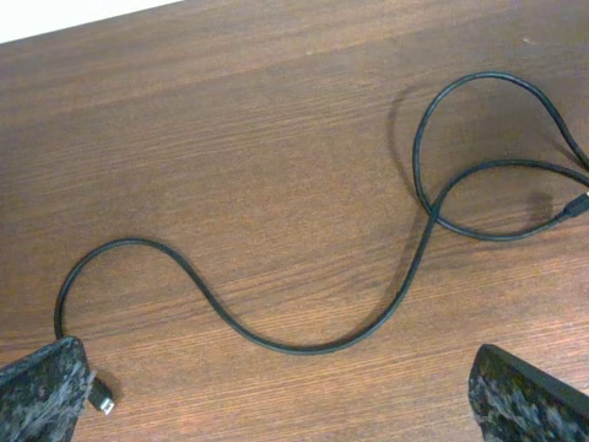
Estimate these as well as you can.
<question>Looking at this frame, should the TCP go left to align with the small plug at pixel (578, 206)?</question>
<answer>No</answer>
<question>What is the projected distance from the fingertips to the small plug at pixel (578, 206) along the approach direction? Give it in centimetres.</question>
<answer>23.8 centimetres</answer>
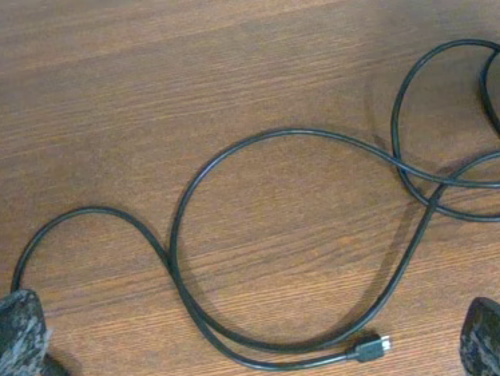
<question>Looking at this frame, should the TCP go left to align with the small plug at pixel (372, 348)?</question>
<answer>No</answer>
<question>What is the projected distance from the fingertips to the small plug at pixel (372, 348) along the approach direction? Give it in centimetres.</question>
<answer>14.7 centimetres</answer>
